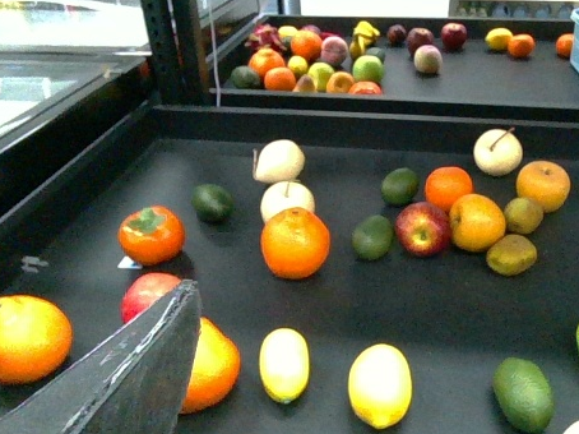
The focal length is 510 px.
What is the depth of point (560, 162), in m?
1.04
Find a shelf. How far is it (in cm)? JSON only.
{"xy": [452, 314], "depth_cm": 66.4}
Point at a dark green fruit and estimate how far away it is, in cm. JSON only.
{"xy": [522, 392], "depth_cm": 51.7}
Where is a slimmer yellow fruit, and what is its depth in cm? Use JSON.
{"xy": [285, 365], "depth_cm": 54.1}
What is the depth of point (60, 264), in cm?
74.0
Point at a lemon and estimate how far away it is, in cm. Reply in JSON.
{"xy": [379, 384], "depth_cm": 51.1}
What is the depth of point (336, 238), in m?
0.81
